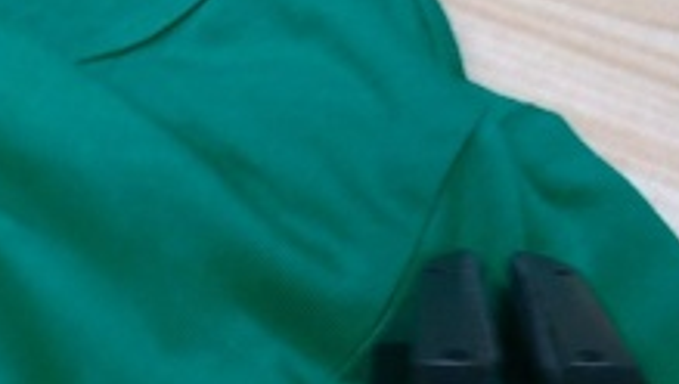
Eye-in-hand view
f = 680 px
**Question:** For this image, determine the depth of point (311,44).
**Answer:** 139 mm

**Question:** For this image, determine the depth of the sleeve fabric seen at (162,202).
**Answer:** 112 mm

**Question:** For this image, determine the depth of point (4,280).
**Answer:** 104 mm

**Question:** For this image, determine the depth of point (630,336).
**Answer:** 92 mm

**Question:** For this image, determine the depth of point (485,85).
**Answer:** 132 mm

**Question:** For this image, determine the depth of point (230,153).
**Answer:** 122 mm

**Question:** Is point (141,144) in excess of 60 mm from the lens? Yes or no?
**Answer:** Yes

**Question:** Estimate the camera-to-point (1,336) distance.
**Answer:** 100 mm

